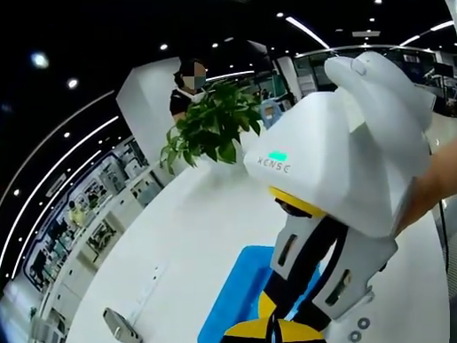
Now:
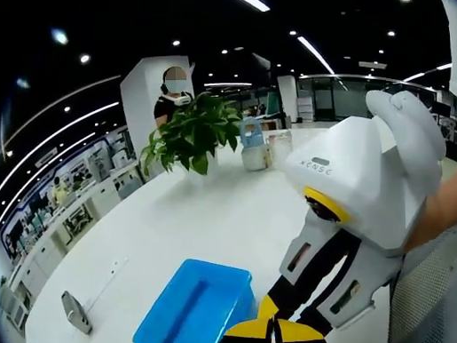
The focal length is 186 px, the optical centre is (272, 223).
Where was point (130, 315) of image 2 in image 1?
[184, 318]
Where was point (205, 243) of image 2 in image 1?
[252, 229]
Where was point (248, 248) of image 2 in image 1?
hidden
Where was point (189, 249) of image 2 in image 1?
[234, 239]
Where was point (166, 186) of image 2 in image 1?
[192, 181]
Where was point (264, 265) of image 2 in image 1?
hidden
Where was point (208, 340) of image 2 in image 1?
hidden
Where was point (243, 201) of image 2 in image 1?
hidden
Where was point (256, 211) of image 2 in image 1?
hidden
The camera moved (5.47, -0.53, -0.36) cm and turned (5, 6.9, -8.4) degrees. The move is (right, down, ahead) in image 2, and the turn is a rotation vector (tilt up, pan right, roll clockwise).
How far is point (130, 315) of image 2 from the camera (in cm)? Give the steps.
Match in image 1: (184, 318)
Lens distortion: too large to triangulate
Depth ~ 25.5 cm
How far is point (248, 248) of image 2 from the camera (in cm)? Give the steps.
Match in image 1: hidden, so can't triangulate
Depth ~ 36.6 cm
